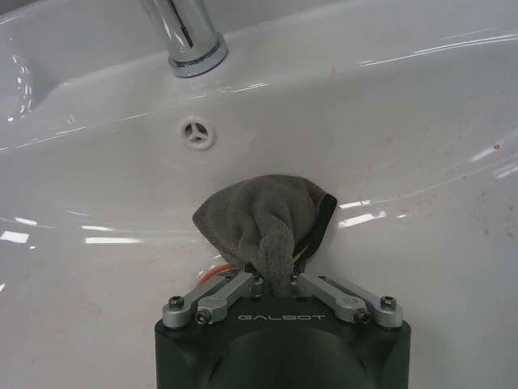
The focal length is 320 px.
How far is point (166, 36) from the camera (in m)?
0.24
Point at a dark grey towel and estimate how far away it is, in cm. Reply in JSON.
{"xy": [263, 219], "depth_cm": 20.6}
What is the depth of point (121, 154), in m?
0.27
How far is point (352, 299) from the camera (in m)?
0.13
